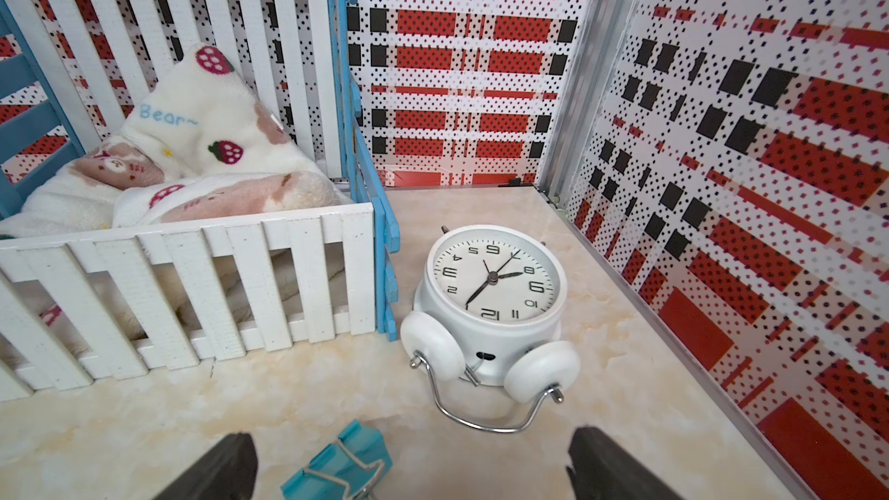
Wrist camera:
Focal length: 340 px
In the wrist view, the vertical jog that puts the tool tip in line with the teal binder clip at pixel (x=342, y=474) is 77 millimeters down.
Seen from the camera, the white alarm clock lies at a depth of 214 millimeters.
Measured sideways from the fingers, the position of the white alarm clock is 45 millimeters right.
